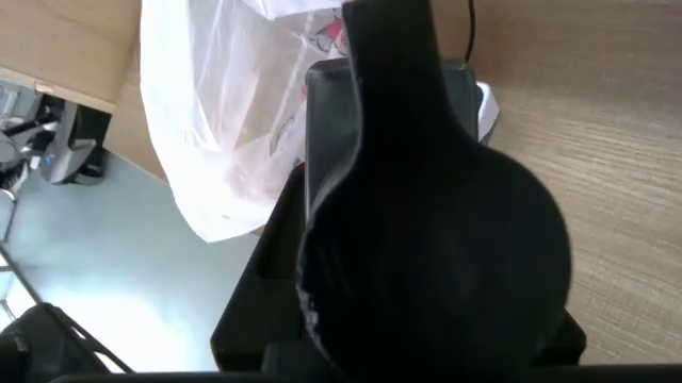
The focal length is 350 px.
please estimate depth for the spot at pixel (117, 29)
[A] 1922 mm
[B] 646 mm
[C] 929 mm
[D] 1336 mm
[B]
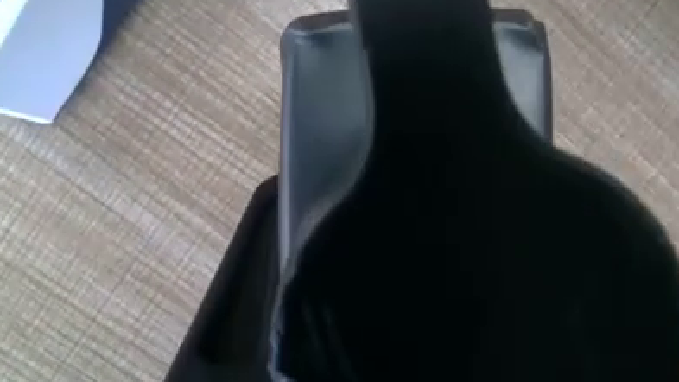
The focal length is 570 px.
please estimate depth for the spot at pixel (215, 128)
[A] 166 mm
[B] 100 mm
[A]
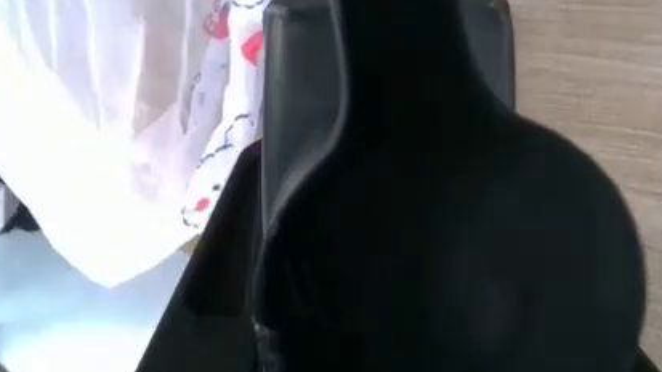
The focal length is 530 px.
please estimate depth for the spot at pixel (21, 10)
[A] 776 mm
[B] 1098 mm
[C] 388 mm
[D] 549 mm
[C]
